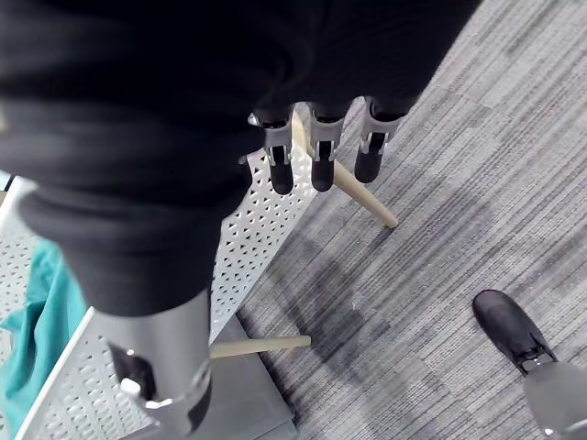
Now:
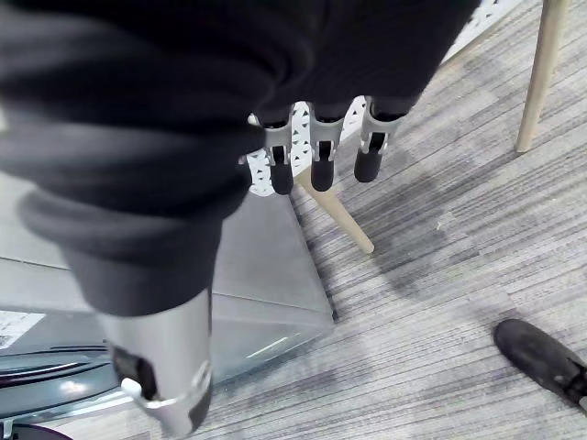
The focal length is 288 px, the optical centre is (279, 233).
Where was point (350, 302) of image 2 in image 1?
[306, 398]
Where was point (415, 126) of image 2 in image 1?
[310, 217]
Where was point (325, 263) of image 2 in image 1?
[275, 364]
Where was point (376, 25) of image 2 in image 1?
on the gripper
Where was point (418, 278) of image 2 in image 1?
[352, 360]
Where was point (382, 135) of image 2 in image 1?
on the gripper
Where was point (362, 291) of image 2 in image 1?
[313, 385]
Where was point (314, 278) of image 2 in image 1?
[268, 383]
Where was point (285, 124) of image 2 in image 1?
on the gripper
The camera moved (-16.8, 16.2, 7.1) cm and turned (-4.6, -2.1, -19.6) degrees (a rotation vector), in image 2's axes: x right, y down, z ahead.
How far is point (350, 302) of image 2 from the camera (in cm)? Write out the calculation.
Same point in image 1: (306, 398)
Lens distortion: small
Without the rotation = (306, 398) rotated by (4.6, 2.1, 19.6) degrees = (264, 370)
Shift in x = 264 - 350 = -86 px
Pixels from centre = 264 - 279 = -15 px
Depth = (focal length * move right - pixels from centre * move ahead) / shift = (288 * (-16.8) - (-15) * 7.1) / (-86) = (-4838.4 - (-106.5)) / (-86) = -4731.9 / (-86) = 55.0 cm
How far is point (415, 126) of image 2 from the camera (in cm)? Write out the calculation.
Same point in image 1: (310, 217)
Lens distortion: small
Without the rotation = (310, 217) rotated by (4.6, 2.1, 19.6) degrees = (328, 207)
Shift in x = 328 - 415 = -87 px
Pixels from centre = 328 - 279 = 49 px
Depth = (focal length * move right - pixels from centre * move ahead) / shift = (288 * (-16.8) - 49 * 7.1) / (-87) = (-4838.4 - 347.9) / (-87) = -5186.3 / (-87) = 59.6 cm
